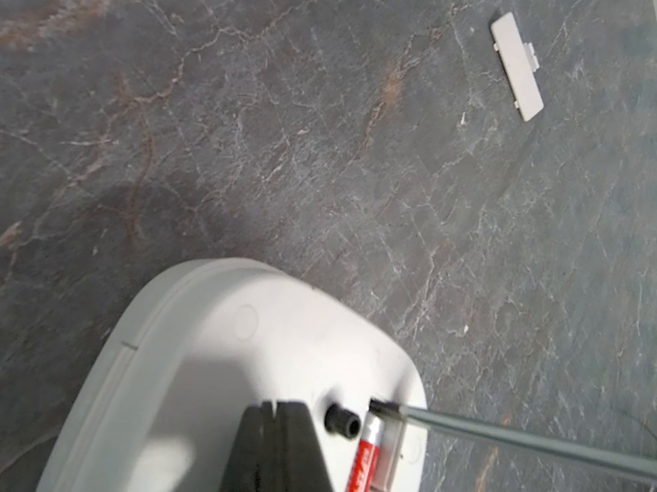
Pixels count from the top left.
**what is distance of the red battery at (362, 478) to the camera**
roughly 144 millimetres

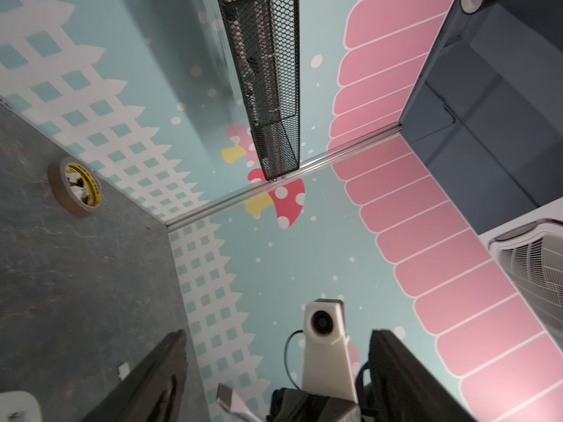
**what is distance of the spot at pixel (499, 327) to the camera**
roughly 731 millimetres

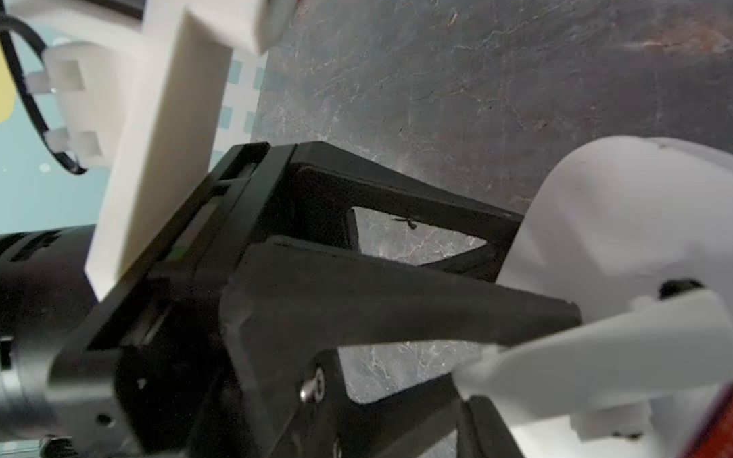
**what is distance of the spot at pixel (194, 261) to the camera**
roughly 106 millimetres

